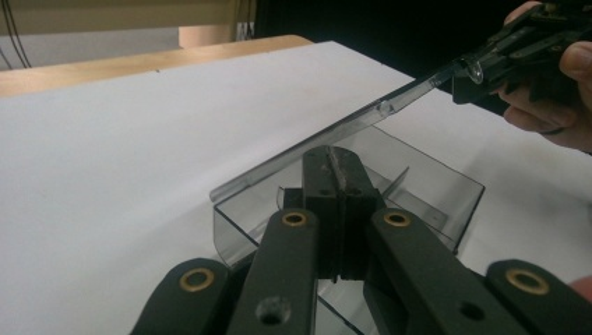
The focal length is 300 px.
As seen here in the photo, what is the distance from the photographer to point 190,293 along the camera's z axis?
0.182ft

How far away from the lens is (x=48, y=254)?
0.18 meters

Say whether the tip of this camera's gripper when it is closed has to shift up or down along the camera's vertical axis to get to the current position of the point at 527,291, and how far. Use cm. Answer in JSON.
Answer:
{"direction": "down", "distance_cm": 2.0}

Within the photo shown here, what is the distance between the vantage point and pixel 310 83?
0.46 meters

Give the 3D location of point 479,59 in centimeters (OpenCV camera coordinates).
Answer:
(14.2, -8.4, 23.3)

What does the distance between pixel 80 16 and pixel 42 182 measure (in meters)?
1.31

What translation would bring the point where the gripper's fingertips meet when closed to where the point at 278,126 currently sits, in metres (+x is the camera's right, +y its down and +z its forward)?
(-0.030, -0.050, 0.238)

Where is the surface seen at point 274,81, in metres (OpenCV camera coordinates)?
(-0.032, -0.126, 0.442)

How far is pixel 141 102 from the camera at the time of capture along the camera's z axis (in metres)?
0.33

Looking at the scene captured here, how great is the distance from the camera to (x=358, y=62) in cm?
58.4

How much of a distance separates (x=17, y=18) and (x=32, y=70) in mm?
1065

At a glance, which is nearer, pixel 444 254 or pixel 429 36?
pixel 444 254

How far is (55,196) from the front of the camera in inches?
8.38

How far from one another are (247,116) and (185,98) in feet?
0.25

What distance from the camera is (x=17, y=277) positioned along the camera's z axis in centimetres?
16.7

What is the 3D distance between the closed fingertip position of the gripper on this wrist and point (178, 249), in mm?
136

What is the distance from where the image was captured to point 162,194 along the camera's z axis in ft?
0.77

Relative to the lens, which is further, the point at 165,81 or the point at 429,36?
the point at 429,36

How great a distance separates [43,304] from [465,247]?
293 millimetres

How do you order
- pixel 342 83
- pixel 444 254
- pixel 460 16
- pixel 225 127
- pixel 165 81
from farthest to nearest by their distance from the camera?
pixel 460 16 > pixel 342 83 > pixel 165 81 > pixel 225 127 > pixel 444 254

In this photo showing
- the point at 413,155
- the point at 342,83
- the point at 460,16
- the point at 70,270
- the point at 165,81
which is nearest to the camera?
the point at 70,270

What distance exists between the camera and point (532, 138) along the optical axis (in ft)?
1.52

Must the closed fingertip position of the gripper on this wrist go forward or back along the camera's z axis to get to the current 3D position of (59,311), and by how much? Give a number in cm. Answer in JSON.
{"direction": "forward", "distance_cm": 4.6}

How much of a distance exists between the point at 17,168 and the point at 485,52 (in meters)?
0.37

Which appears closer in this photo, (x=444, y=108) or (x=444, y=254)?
(x=444, y=254)

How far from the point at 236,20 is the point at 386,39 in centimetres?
97.5

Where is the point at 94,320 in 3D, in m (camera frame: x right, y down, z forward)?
(-0.106, 0.080, 0.158)
